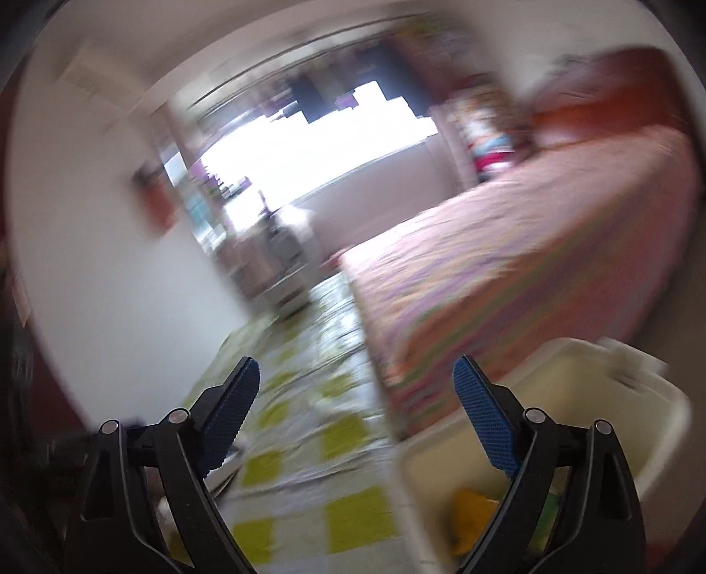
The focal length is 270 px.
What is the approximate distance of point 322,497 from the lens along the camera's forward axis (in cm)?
18.4

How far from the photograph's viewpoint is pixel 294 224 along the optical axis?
221.0 centimetres

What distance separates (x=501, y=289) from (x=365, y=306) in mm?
331

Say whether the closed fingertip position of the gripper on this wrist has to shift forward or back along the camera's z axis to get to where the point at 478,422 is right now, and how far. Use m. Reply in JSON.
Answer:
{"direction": "back", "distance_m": 0.049}

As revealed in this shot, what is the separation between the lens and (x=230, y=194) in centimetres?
181.4

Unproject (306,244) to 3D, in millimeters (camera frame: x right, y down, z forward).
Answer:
(-414, -378, 2239)

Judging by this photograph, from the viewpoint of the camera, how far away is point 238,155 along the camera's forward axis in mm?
2401

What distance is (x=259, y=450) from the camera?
28.8 centimetres

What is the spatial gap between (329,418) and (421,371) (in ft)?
0.47

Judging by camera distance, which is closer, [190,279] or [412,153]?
[190,279]

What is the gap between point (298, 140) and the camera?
248.5 centimetres

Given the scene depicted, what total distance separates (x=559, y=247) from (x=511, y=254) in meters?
0.10

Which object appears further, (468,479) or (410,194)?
(410,194)

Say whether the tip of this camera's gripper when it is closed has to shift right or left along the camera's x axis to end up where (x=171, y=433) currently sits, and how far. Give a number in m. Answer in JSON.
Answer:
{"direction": "left", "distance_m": 0.052}

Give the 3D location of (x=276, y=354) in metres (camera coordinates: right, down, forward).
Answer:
(-0.187, 0.153, 0.609)

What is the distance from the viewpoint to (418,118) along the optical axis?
219.8cm

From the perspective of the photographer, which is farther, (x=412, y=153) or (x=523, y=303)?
(x=412, y=153)

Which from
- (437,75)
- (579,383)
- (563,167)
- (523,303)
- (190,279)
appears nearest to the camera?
(579,383)

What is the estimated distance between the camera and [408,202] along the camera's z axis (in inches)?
108.56

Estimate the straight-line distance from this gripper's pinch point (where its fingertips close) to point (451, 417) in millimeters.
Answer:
127

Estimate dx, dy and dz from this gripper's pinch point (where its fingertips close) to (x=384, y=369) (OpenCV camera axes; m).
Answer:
(0.046, 0.091, 0.288)

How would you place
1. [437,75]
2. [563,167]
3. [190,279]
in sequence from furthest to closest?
1. [437,75]
2. [190,279]
3. [563,167]

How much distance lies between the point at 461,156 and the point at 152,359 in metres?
2.93

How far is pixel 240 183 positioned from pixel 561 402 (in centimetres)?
215.6

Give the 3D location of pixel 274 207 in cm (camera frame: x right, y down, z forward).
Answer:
(-63.7, -64.5, 200.3)

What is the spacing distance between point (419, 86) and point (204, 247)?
228.7 centimetres

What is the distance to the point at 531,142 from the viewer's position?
6.011ft
